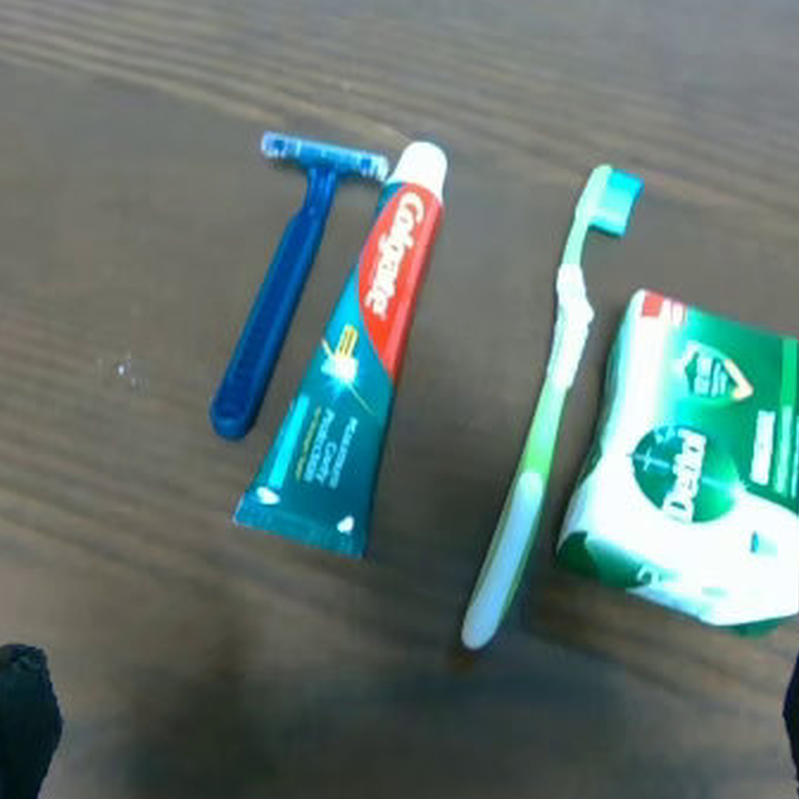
Q1. Is the toothbrush at pixel column 612, row 191 closer to the image's left edge than to its right edge?
A1. no

Q2. Scanning the image from left to right, would you reach the green soap pack at pixel column 686, row 514 before or after the gripper?
A2. after

Q3. By the rule that equal-sized things look smaller with distance, which of two equal-sized objects at these positions would seem smallest, the green soap pack at pixel column 686, row 514 or the toothbrush at pixel column 612, row 191?
A3. the toothbrush

Q4. After the toothbrush at pixel column 612, row 191 and the blue razor at pixel column 331, row 160 trade places, the toothbrush at pixel column 612, row 191 ends up on which side of where it started in the image, right or left?
A4. left

Q5. Is the green soap pack at pixel column 686, row 514 the wrong answer to 'which is more to the right in this image, the green soap pack at pixel column 686, row 514 or the blue razor at pixel column 331, row 160?'
A5. no

Q6. If a fog effect that thickens with distance were added to this image, which of the green soap pack at pixel column 686, row 514 or the toothbrush at pixel column 612, row 191 would look more washed out?
A6. the toothbrush

